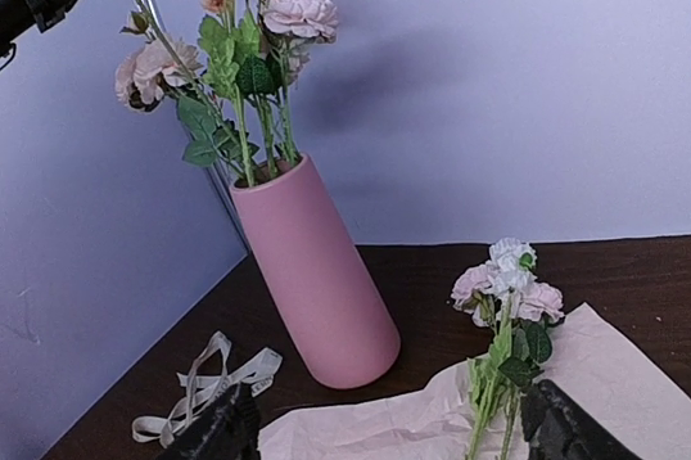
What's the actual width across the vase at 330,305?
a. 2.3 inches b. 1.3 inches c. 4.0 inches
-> c. 4.0 inches
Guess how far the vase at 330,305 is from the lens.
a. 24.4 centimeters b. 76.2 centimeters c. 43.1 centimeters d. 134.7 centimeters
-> c. 43.1 centimeters
